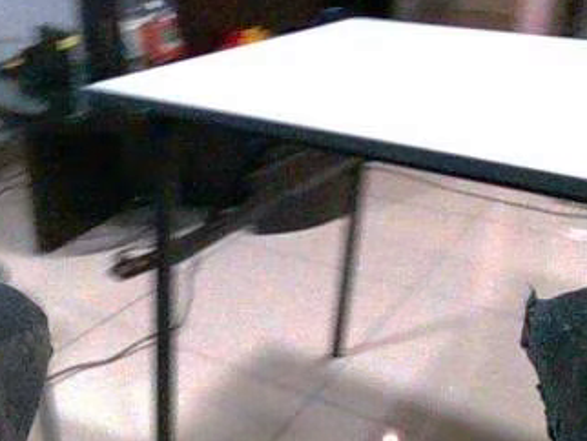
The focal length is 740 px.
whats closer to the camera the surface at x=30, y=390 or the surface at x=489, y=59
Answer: the surface at x=30, y=390
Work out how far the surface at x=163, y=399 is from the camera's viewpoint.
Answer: 976 millimeters
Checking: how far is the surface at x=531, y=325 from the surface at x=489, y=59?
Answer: 917 millimeters
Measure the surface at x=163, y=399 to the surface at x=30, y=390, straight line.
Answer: 924 millimeters
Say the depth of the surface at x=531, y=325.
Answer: 102 millimeters
